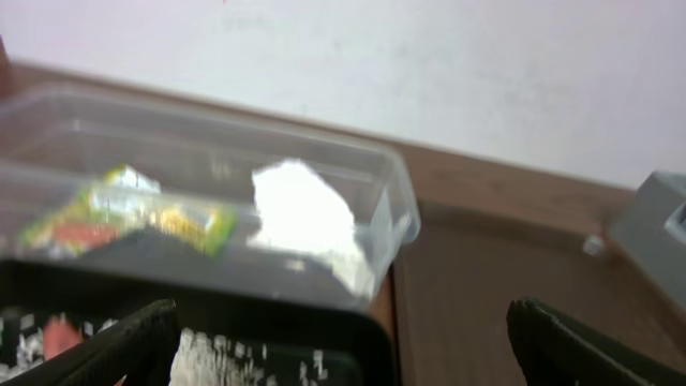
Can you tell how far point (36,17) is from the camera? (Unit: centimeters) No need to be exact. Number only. 53
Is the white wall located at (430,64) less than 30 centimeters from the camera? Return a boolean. False
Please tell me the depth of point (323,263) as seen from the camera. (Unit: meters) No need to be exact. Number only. 0.32
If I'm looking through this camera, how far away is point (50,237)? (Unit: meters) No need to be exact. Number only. 0.26
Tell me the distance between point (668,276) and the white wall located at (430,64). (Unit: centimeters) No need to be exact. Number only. 41
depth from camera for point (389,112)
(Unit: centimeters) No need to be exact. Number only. 59
